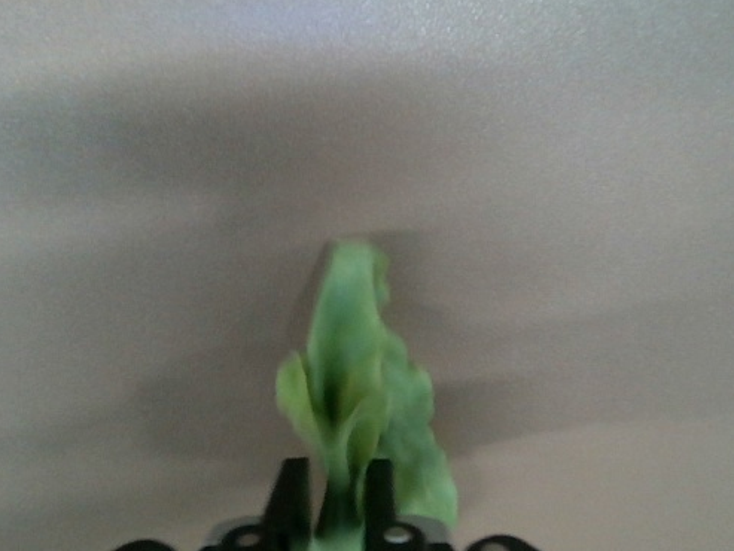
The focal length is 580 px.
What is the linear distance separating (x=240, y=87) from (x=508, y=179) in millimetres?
70

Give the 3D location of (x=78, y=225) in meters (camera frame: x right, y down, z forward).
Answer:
(-0.075, -0.013, 0.150)

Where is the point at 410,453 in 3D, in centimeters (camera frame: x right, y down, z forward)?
(1.1, 4.6, 14.8)

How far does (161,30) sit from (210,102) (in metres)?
0.019

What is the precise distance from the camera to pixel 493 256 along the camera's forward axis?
0.154m

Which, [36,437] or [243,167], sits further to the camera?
[36,437]

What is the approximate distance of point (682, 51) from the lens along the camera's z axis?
0.445 feet

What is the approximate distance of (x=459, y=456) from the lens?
0.176m

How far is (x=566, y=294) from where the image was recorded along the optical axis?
0.517 ft

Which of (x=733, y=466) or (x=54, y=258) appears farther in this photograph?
(x=733, y=466)

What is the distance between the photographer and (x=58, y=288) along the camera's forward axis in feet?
0.512

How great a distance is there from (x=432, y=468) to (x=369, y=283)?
52mm

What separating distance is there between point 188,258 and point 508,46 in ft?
0.316

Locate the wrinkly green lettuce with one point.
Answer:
(359, 396)

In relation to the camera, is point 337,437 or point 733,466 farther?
point 733,466

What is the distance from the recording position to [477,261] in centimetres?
15.4

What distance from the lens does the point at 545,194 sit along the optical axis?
0.148m

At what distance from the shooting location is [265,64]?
0.136 m
